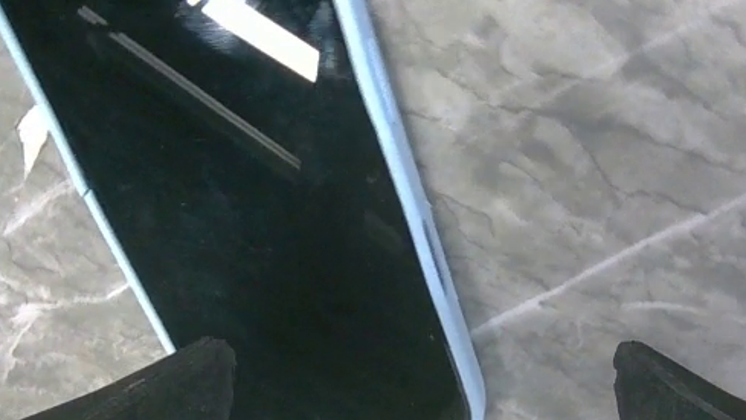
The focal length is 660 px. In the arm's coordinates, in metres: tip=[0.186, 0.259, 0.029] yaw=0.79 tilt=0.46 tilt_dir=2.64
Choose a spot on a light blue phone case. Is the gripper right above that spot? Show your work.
Light blue phone case: at (447, 294)
Going straight down, the gripper lands at: (429, 321)
Gap right in the picture ≈ 0.004 m
Gap up in the picture ≈ 0.007 m
Picture right, in the arm's axes = (cos(yaw), sin(yaw)) = (cos(0.79), sin(0.79)) = (0.704, 0.710)
Picture up, in the arm's axes = (-sin(yaw), cos(yaw)) = (-0.710, 0.704)
Move = gap right * picture right + gap up * picture up = 0.004 * (0.704, 0.710) + 0.007 * (-0.710, 0.704) = (-0.002, 0.008) m
Target = tip + move = (0.186, 0.259) + (-0.002, 0.008) = (0.184, 0.267) m
Distance to move = sqrt((-0.002)^2 + 0.008^2) = 0.008 m
Lined up (within 0.02 m)? 0.008 < 0.02, so yes
